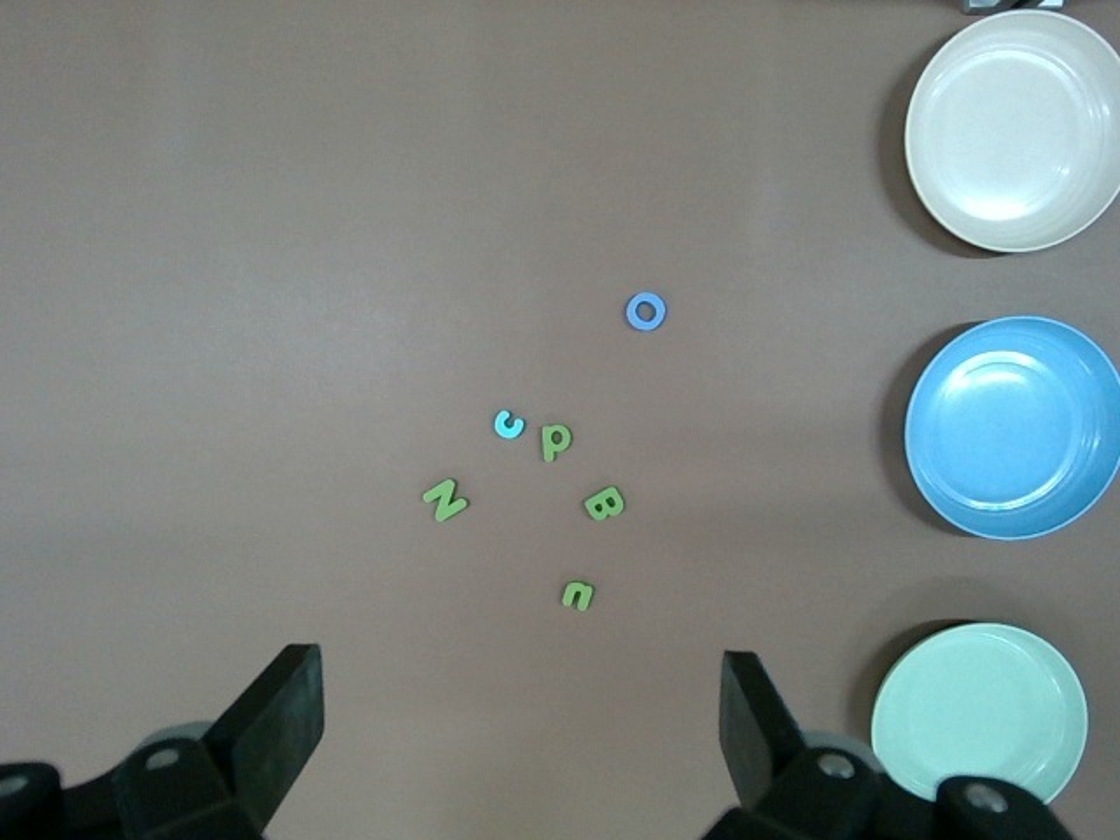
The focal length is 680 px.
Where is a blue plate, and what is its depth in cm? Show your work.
Position in the image: (1012, 419)
Endpoints: (1012, 317), (1012, 538)
Size in pixels = 538 - 317 = 221 px
Physical size: about 19.6 cm
Distance = focal length * physical size / size in pixels = 680 * 19.6 / 221 = 60.3 cm
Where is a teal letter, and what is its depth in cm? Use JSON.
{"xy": [441, 494], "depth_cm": 61.4}
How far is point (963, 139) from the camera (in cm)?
59.0
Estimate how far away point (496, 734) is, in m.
0.64
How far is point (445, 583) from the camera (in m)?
0.62
